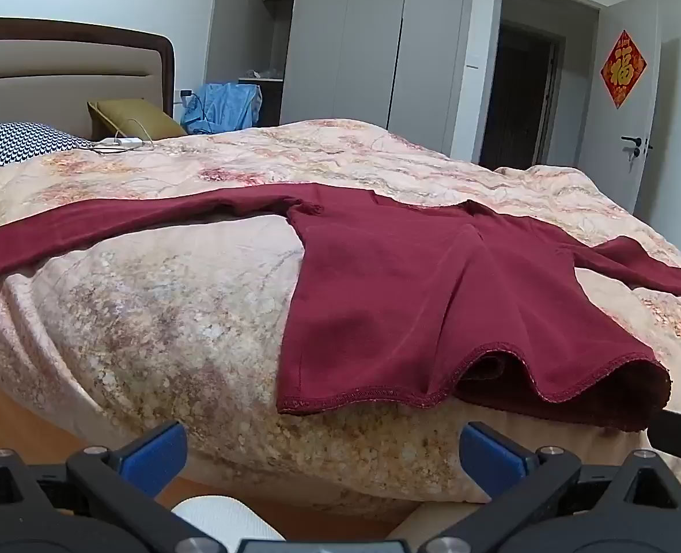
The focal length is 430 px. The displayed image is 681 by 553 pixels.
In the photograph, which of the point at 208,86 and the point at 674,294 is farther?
the point at 208,86

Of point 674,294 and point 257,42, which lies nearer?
point 674,294

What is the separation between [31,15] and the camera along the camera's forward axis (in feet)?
4.19

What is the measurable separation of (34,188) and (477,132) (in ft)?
9.76

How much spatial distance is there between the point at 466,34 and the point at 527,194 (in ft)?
7.33

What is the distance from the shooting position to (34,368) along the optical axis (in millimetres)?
313

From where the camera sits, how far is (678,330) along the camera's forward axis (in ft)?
1.38

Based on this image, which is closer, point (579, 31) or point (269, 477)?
point (269, 477)

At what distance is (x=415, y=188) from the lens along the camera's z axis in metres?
0.91

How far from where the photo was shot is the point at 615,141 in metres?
2.29

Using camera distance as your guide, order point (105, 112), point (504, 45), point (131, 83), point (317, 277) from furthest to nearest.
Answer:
point (504, 45) → point (131, 83) → point (105, 112) → point (317, 277)

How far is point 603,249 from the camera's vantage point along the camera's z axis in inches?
22.64

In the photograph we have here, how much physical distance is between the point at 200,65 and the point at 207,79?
0.472 ft

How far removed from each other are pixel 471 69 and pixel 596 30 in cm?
118.5

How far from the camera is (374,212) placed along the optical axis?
57.7 cm

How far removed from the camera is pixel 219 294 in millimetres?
352

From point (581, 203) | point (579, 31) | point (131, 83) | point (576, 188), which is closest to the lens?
point (581, 203)

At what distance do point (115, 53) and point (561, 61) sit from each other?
400.7 centimetres

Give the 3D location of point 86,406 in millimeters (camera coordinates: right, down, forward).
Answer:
(-217, 106, 306)

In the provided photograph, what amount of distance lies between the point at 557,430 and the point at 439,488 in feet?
0.32

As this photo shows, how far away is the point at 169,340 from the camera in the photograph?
1.041ft

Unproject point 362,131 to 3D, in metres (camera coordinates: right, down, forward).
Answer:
(0.101, -0.649, 1.830)

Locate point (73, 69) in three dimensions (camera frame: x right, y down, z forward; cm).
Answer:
(-112.3, -92.8, 142.3)
